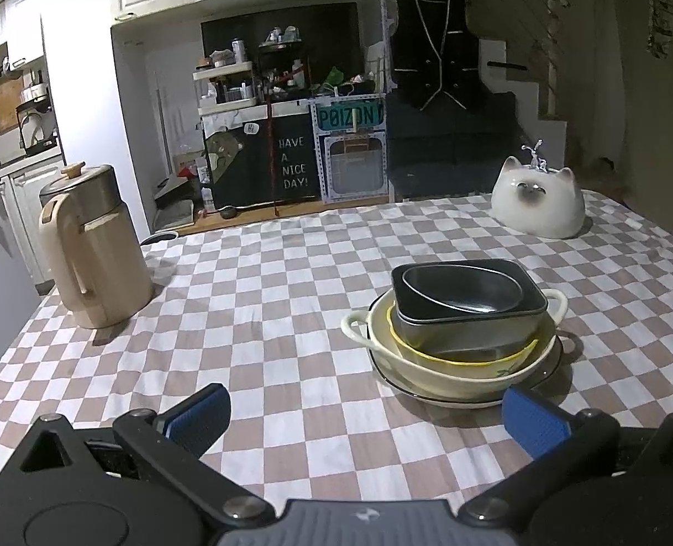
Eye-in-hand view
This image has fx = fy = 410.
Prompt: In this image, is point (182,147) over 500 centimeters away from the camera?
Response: No

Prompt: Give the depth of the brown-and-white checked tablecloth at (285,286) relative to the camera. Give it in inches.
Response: About 23.0 inches.

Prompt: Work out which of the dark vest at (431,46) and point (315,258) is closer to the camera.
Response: Should be point (315,258).

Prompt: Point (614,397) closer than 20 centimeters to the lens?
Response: No

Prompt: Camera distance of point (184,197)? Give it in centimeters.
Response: The camera is 241.2 centimeters from point (184,197).

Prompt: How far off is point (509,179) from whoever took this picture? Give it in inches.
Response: Close to 26.8 inches.

